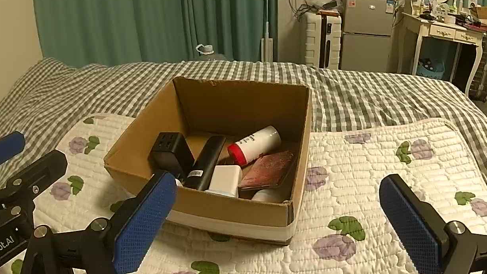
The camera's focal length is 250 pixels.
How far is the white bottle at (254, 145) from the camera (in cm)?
37.7
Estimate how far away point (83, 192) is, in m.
0.267
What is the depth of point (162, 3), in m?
1.766
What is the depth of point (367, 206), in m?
0.287
